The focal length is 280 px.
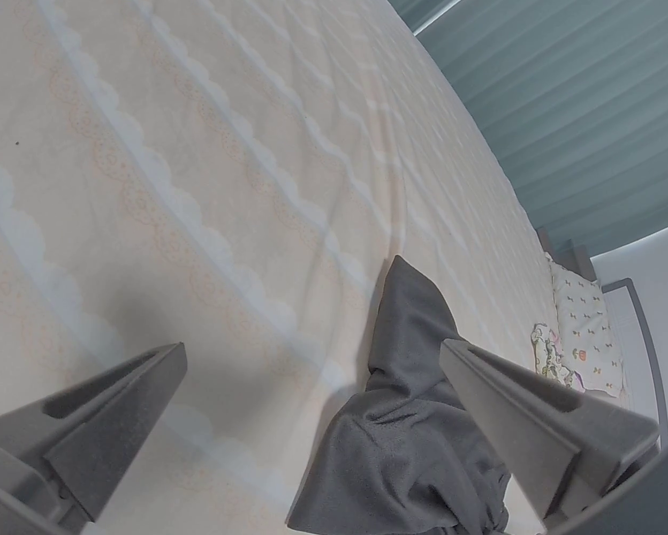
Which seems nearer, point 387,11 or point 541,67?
point 387,11

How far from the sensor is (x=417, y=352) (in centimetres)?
20.6

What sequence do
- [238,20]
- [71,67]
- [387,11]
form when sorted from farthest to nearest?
1. [387,11]
2. [238,20]
3. [71,67]

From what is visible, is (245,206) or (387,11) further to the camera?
(387,11)

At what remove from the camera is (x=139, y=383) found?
0.217ft

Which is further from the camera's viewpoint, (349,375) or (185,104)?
(349,375)

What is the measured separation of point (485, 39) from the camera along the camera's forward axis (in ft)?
3.213

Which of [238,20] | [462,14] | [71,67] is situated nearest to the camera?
[71,67]

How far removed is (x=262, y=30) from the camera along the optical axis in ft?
0.715

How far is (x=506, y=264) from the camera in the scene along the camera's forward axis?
0.608 metres

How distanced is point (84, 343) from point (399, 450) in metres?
0.189

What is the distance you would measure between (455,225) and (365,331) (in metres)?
0.287

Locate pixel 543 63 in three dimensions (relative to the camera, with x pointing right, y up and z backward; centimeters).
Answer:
(107.0, 92.8, -94.4)

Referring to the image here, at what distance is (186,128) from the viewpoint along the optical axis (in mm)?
145

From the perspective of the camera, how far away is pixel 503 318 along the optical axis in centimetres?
48.7

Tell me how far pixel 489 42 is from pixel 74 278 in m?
1.659

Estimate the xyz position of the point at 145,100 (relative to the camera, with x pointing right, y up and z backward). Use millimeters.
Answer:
(-116, 98, -126)

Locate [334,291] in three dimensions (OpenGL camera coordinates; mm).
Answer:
(0, -17, -203)

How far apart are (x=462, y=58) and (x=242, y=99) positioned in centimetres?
147.7

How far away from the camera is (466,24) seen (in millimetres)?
960

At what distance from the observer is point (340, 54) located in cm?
31.8

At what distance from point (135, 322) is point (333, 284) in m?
0.130

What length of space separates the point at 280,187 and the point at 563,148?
5.686 feet
